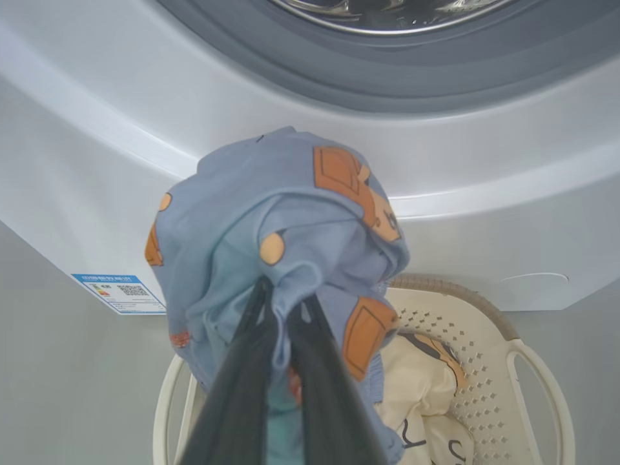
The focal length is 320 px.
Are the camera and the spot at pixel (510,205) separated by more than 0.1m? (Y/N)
Y
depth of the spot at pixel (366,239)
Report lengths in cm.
9.9cm
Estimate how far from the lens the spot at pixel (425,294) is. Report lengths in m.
0.311m
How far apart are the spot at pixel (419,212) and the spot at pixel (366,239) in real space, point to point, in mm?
158mm
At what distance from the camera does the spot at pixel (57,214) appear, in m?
0.212m
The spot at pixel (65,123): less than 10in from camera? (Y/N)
Y
